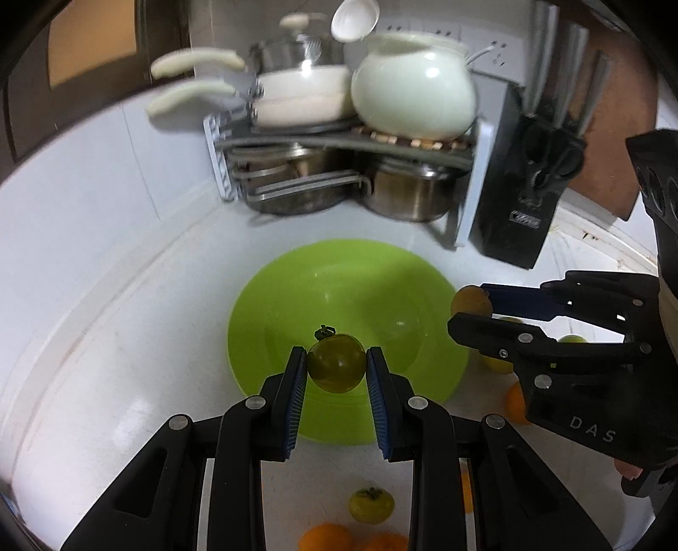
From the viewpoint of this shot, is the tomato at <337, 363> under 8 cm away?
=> no
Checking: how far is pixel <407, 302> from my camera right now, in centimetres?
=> Roughly 25.4 cm from the viewpoint.
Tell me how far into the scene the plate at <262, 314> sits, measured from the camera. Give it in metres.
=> Somewhere near 0.242 m.
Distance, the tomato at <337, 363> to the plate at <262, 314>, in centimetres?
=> Around 14.8 cm.
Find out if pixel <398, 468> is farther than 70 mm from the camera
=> yes
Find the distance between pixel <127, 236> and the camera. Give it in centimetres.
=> Around 28.8 cm.
